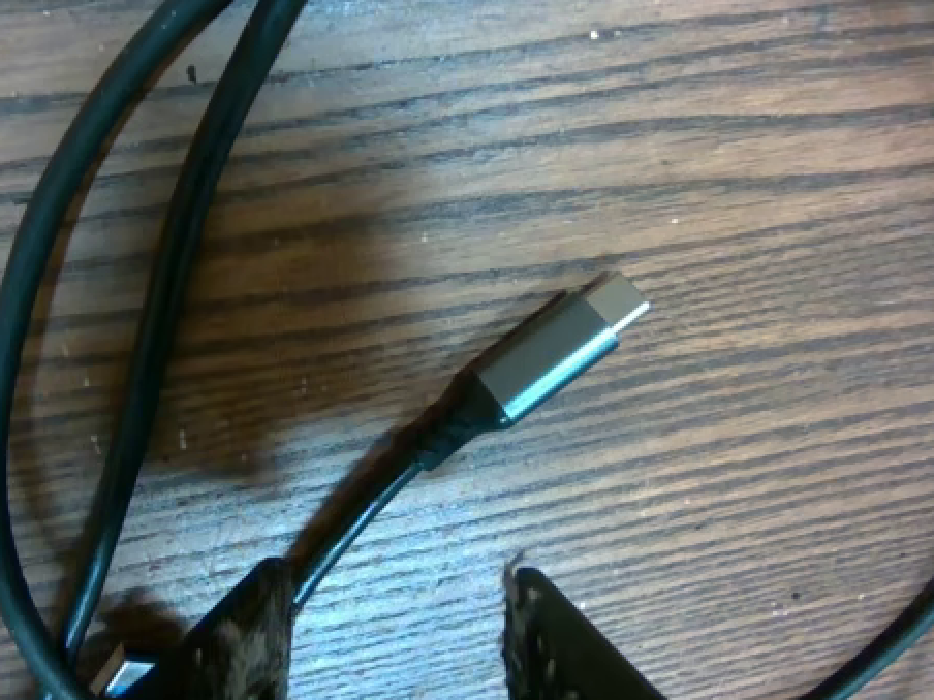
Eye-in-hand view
Input: Sanity check: how long is the small silver connector at (565, 337) really, in cm? Format: JSON
Output: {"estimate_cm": 2.9}
Input: How wide must the gripper open to fit around the small silver connector at (565, 337), in cm? Format: JSON
Output: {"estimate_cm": 1.1}
Input: Need depth of the small silver connector at (565, 337) from the camera. In cm, please. Format: JSON
Output: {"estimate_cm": 10.3}
